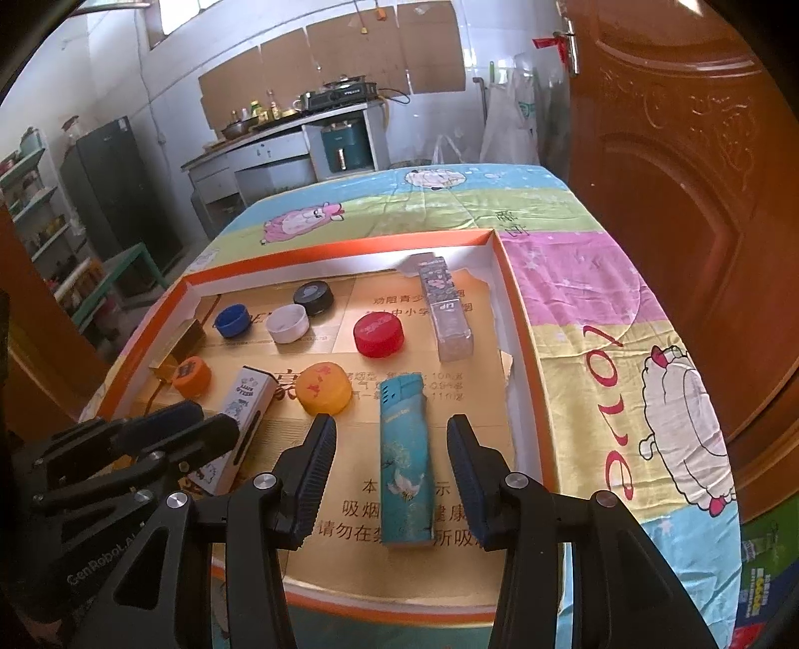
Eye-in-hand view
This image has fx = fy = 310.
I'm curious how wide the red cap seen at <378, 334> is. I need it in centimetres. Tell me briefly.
Around 2.8 centimeters, I'd say.
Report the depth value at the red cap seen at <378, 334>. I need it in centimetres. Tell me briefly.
Looks like 17.7 centimeters.
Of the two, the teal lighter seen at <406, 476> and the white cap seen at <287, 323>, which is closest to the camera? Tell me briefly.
Going with the teal lighter.
